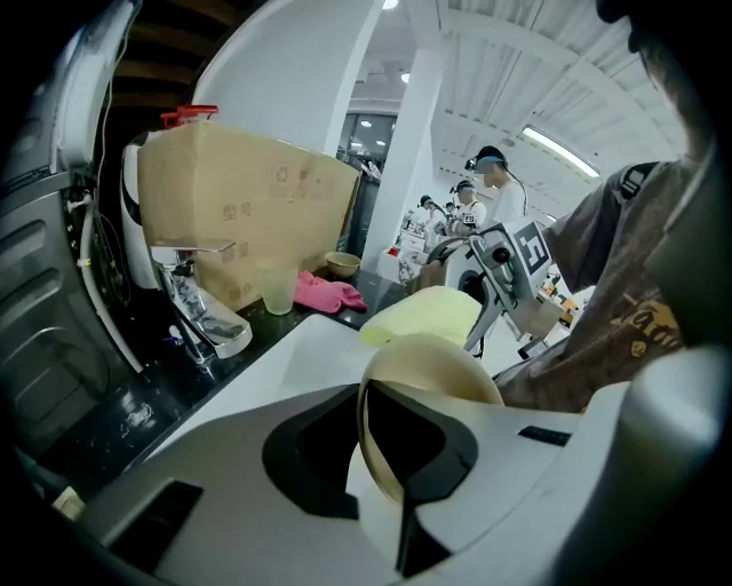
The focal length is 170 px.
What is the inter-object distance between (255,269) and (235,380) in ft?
0.735

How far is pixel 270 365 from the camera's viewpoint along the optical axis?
0.784 ft

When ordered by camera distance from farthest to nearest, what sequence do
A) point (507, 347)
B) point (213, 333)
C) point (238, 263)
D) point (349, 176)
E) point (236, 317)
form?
point (507, 347)
point (349, 176)
point (238, 263)
point (236, 317)
point (213, 333)

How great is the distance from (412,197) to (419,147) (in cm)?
43.5

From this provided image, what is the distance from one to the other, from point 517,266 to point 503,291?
33mm

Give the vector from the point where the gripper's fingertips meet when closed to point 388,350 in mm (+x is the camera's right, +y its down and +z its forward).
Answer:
(9, -9, 17)

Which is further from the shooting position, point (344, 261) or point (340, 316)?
point (344, 261)

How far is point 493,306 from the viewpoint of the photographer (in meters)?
0.168

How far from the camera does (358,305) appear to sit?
1.353 feet

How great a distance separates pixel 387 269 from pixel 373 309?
770 millimetres

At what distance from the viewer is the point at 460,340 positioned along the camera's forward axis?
13.5 centimetres

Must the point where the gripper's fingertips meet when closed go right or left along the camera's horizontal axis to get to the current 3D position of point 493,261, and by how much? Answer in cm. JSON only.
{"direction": "right", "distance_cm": 13.0}

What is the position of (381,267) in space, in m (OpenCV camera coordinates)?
(0.106, -0.176, 1.180)

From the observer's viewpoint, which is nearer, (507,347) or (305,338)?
(305,338)

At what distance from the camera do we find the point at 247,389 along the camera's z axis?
0.196 metres

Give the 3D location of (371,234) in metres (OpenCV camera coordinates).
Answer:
(0.046, -0.521, 1.486)

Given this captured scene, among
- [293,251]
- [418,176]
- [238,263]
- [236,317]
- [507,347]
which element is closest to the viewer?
[236,317]

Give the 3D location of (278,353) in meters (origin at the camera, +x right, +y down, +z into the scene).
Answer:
(-0.146, 0.101, 0.262)

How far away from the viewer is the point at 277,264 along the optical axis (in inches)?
15.40

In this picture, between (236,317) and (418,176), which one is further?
(418,176)

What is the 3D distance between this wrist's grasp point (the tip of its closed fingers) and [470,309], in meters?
0.094

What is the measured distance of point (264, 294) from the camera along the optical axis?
299 millimetres

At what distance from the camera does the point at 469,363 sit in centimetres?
13.2

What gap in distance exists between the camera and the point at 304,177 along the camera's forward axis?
331 mm

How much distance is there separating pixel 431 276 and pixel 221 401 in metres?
0.307

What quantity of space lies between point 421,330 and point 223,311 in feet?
0.625

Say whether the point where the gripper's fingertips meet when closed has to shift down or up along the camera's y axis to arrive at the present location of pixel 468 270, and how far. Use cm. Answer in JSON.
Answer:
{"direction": "up", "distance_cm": 7.6}
